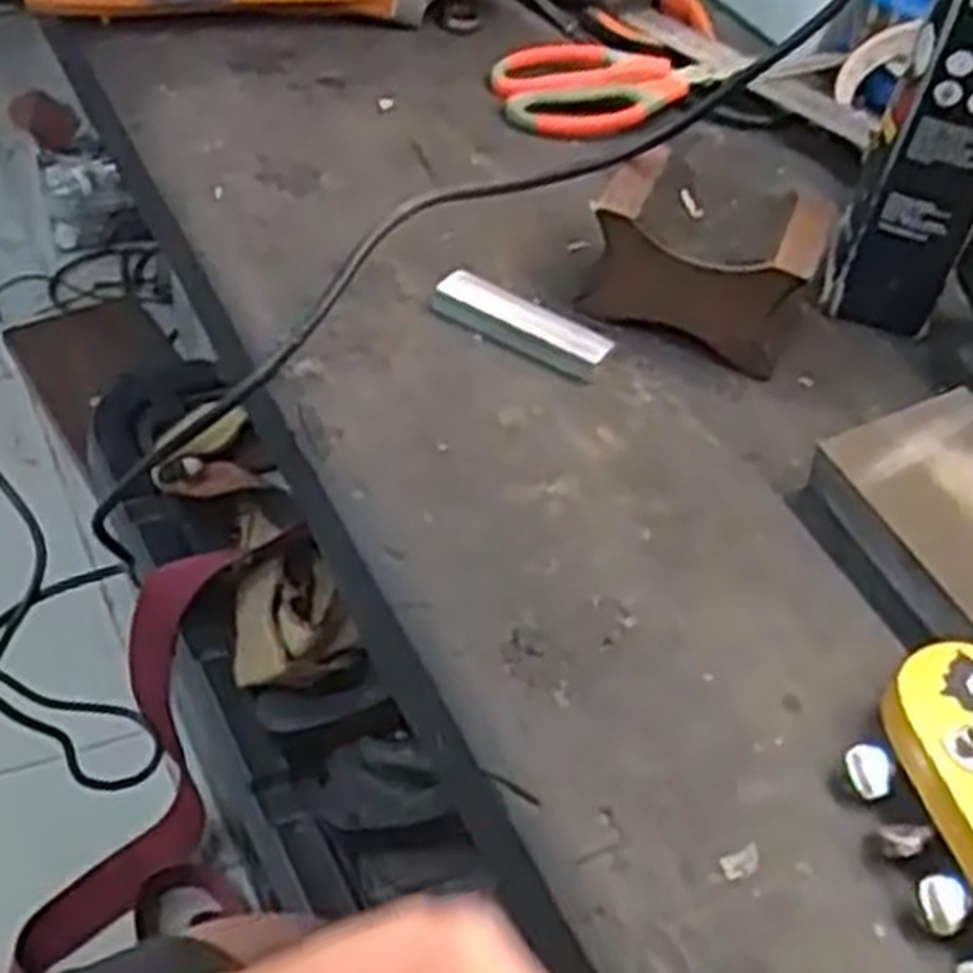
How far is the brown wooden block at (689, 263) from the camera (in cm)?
58.3
